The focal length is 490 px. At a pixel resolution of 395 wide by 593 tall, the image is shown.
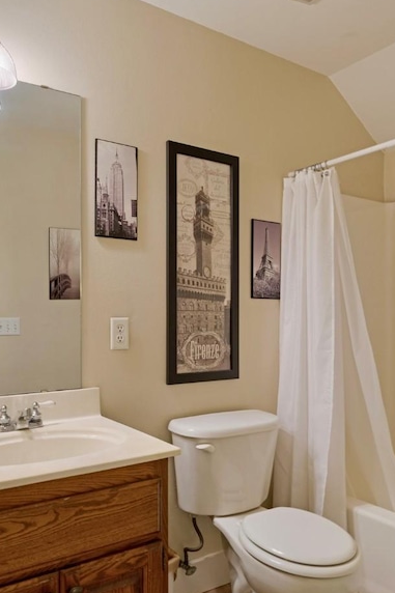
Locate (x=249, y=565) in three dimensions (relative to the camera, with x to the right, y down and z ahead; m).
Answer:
(0.17, 0.88, 1.67)

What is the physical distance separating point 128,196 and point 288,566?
1.36 meters

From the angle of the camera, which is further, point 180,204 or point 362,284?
point 362,284

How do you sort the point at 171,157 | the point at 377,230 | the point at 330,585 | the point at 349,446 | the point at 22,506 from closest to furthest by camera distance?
the point at 22,506 < the point at 330,585 < the point at 171,157 < the point at 349,446 < the point at 377,230

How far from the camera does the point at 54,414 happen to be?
1.67 metres

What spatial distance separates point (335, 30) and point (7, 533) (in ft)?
7.51

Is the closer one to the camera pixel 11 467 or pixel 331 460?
pixel 11 467

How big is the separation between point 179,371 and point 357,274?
4.13ft

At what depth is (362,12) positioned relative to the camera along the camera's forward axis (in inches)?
81.0

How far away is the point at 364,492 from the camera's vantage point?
239 centimetres

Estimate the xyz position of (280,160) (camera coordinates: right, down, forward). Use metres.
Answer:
(0.40, -0.68, 2.39)

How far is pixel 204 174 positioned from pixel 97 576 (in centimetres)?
152

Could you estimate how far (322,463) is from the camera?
2121mm

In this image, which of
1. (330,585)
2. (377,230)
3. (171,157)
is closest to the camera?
(330,585)

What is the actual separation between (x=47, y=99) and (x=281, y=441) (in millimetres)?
1747

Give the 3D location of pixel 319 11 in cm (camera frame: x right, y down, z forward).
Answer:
(51, -121, 202)

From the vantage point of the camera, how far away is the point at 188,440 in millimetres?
1885

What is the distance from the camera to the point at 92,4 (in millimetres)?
1771

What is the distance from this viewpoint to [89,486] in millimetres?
1214

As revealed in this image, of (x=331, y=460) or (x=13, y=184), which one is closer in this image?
(x=13, y=184)

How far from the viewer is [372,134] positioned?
9.29 feet

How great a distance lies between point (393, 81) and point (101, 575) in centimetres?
251

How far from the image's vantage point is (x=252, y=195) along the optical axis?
7.48 feet
